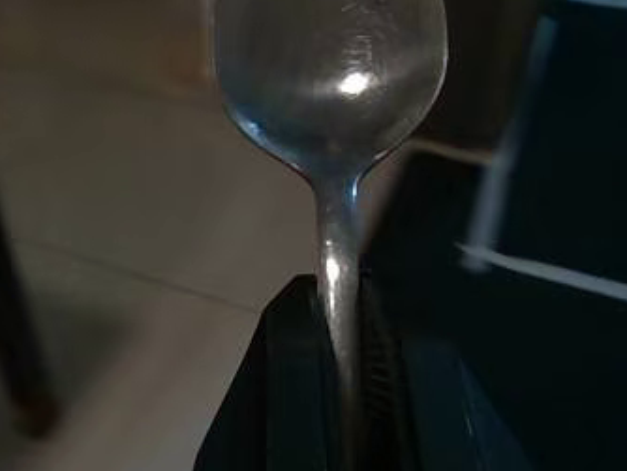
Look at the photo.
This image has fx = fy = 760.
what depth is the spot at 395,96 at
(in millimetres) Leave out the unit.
122
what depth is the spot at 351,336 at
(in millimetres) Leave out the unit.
87
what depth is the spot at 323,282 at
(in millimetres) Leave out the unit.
100
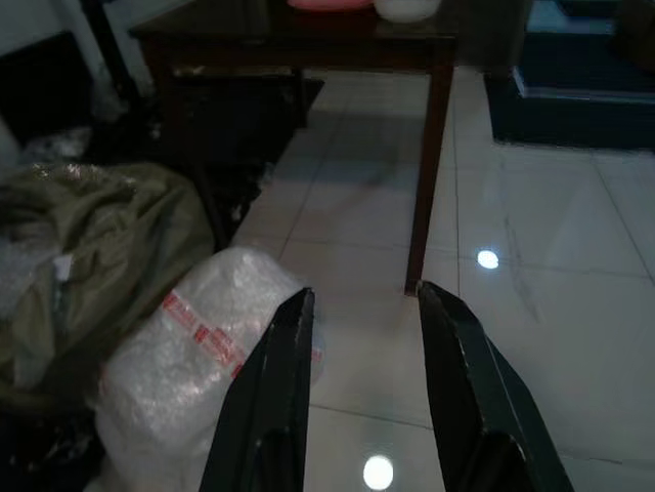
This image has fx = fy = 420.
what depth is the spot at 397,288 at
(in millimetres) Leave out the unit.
1183
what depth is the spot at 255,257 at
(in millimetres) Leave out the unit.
875
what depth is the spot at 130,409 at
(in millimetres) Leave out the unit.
696
